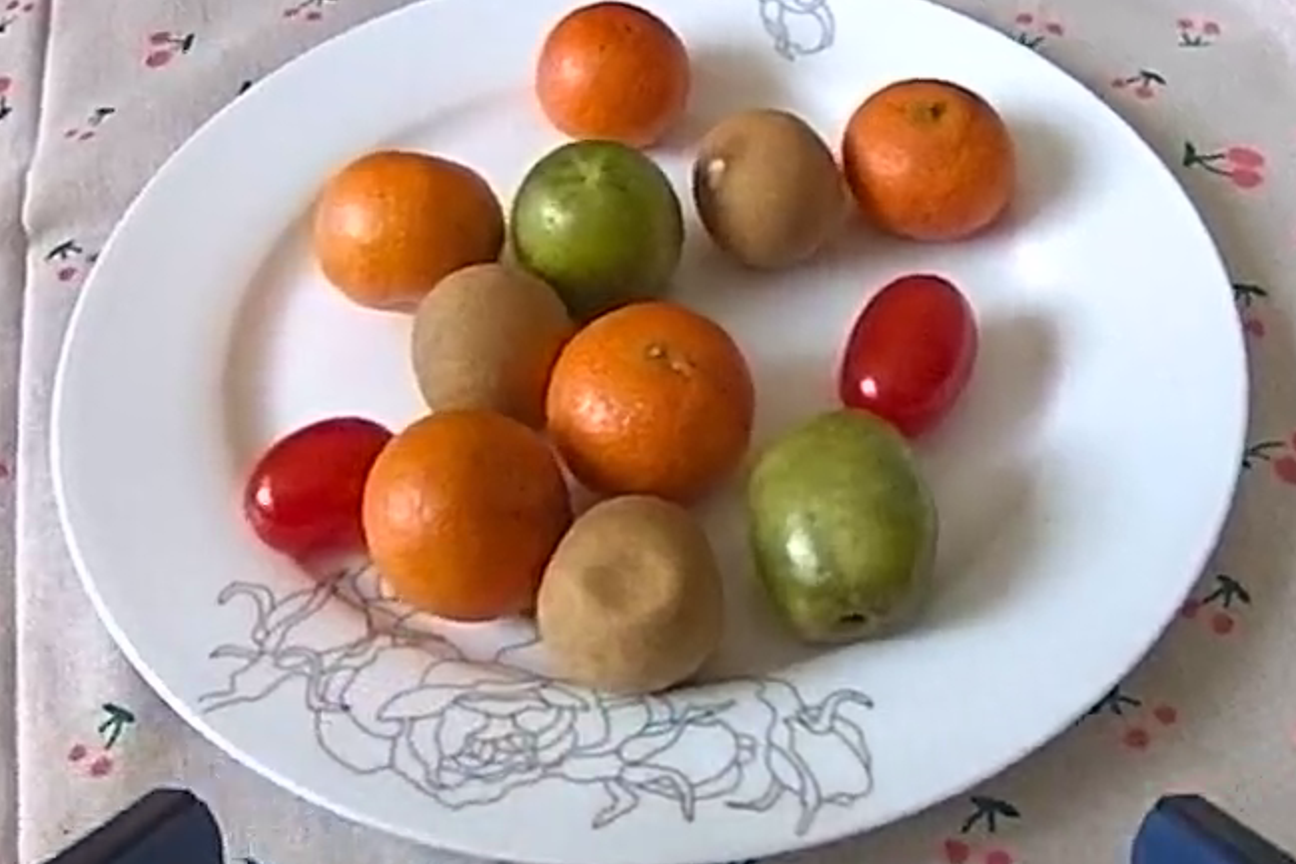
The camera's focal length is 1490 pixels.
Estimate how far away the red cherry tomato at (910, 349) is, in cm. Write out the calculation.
Real span ≈ 2.0 cm
Edge pixels: (855, 321), (967, 379)
Apparent span = √((967 − 855)² + (379 − 321)²) = 126 px
Depth = focal length × real span ÷ apparent span = 1490 × 2.0 ÷ 126 = 23.7 cm
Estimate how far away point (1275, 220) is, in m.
0.277
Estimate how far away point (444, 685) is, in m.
0.210
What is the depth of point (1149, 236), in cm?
25.7
